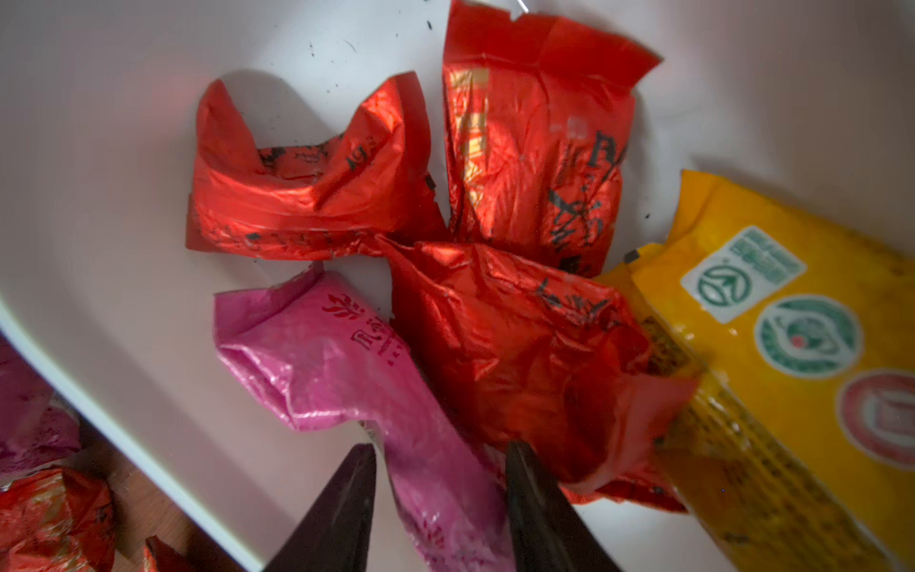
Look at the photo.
which one closer to gripper, the yellow bag seen at column 783, row 302 or the pink tea bag seen at column 306, row 344? Tell me briefly.
That would be the pink tea bag.
If we only count the gripper's forward direction, how far is the white label seen at column 751, row 267 from the fingertips? (in cm) Tell me briefly.
Still 0.7 centimeters.
Which way and how far, horizontally and vertically, to line the fingers up with the white label seen at column 751, row 267? (in cm) Tell me briefly.
Move the gripper 7.2 centimeters right and 5.7 centimeters up.
